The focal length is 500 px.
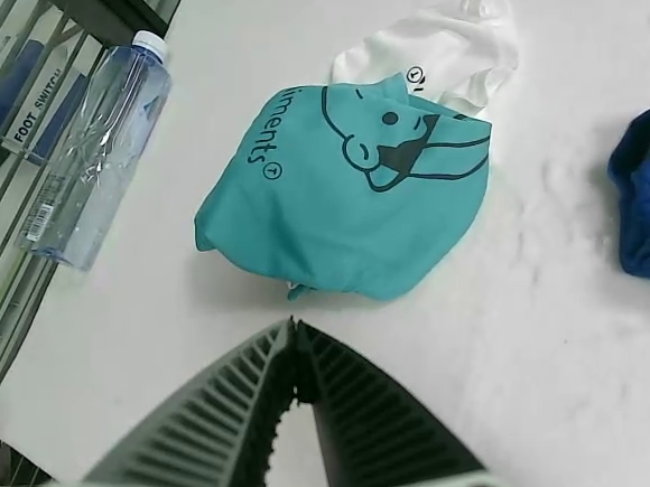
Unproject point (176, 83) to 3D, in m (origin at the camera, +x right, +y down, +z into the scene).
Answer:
(-0.150, -0.162, 0.511)

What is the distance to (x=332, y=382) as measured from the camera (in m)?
0.108

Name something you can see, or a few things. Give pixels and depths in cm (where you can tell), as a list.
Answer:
- white shirt [447, 44]: 36.2 cm
- teal shirt [352, 189]: 31.0 cm
- clear plastic bottle [90, 151]

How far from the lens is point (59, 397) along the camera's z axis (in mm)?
419

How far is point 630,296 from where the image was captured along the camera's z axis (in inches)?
10.23

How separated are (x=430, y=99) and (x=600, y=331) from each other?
7.24 inches

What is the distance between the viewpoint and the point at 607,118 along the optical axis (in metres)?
0.299

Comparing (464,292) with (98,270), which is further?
(98,270)

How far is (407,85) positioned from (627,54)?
0.136m

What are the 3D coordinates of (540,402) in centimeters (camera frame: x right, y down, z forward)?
(11.0, 8.1, 26.1)

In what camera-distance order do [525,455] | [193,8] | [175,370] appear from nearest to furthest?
[525,455] < [175,370] < [193,8]

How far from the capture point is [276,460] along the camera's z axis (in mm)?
314

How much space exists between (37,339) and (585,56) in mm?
493

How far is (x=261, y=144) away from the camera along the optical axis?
0.326m

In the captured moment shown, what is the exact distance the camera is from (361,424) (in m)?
0.095

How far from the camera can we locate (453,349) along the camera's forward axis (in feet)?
0.951

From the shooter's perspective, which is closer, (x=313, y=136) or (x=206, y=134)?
(x=313, y=136)

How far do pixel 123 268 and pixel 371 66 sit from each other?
27.0 cm
